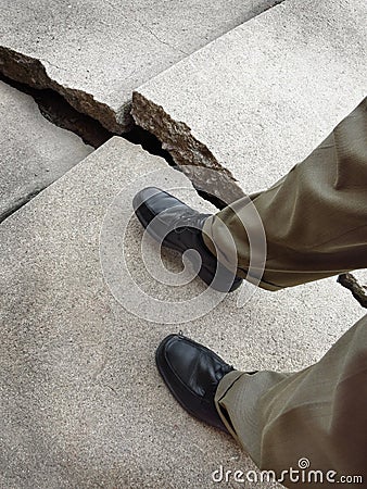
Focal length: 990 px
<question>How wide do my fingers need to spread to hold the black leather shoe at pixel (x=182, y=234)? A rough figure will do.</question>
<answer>0.1 m</answer>
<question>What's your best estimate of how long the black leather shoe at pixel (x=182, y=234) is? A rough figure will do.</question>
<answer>0.3 m</answer>
